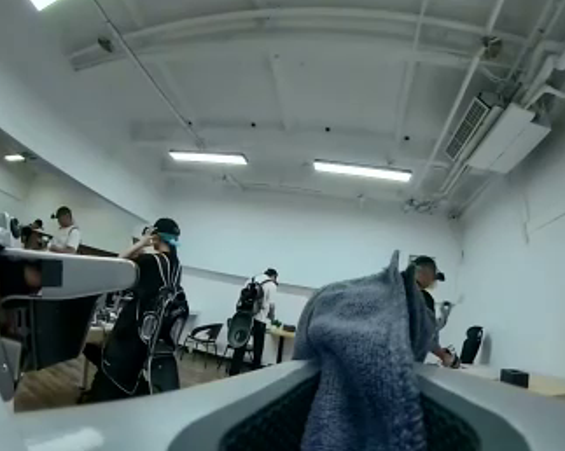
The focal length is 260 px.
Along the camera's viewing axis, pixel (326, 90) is 2.814 m out.
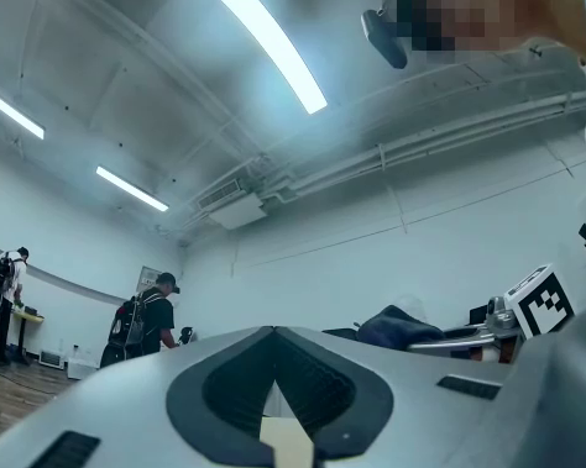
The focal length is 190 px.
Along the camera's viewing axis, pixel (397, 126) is 2.272 m out.
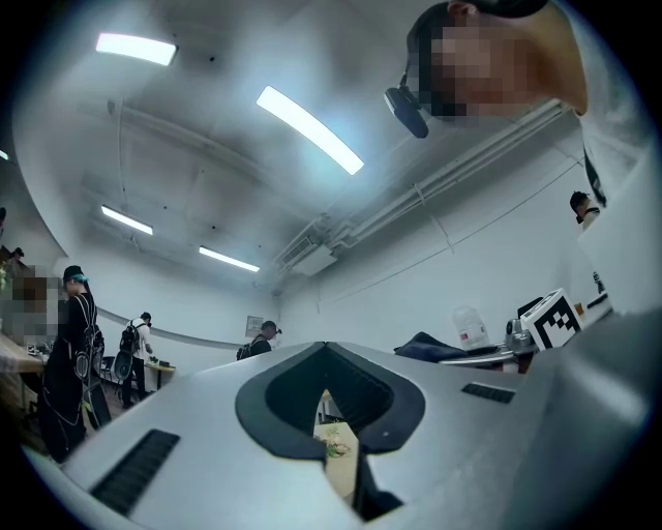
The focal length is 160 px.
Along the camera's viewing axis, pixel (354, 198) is 2.608 m out.
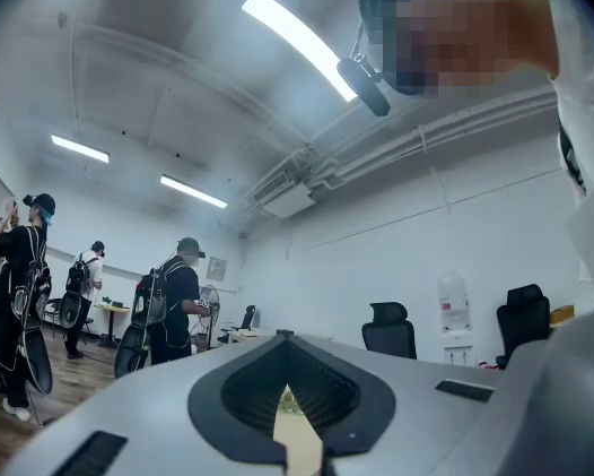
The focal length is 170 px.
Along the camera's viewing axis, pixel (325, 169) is 2.412 m out.
